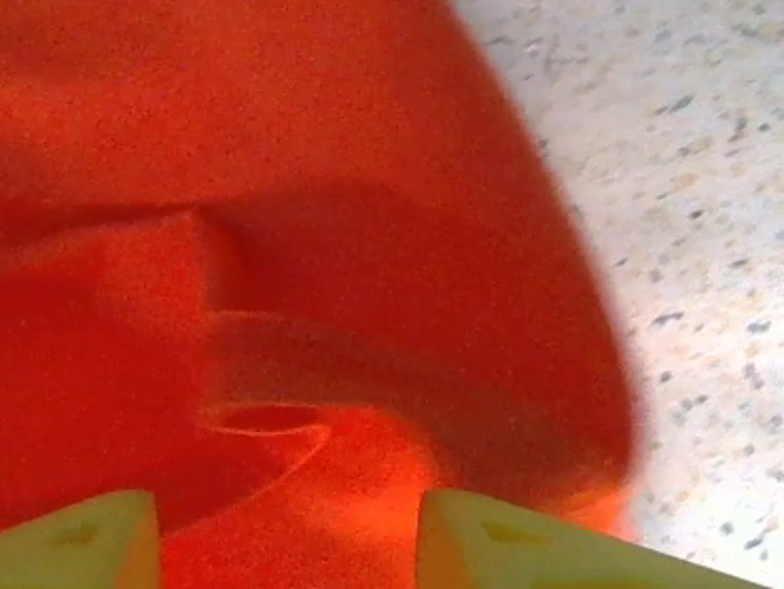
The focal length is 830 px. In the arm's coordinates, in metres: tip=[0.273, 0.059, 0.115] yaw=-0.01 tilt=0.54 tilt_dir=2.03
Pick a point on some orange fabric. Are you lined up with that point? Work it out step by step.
Orange fabric: at (62, 151)
Spot straight below the gripper: (396, 384)
Error right in the image ≈ -0.082 m
Error up in the image ≈ 0.055 m
Image right, in the arm's axes = (cos(yaw), sin(yaw)) = (cos(-0.01), sin(-0.01)) = (1.000, -0.010)
Image up, in the arm's axes = (-sin(yaw), cos(yaw)) = (0.010, 1.000)
Move = error right × image right + error up × image up = -0.082 × (1.000, -0.010) + 0.055 × (0.010, 1.000) = (-0.081, 0.056) m
Goal = tip + move = (0.273, 0.059) + (-0.081, 0.056) = (0.192, 0.115) m
Length of the move = √((-0.081)² + 0.056²) = 0.098 m
Lined up (within 0.02 m)? 0.098 ≥ 0.02, so no
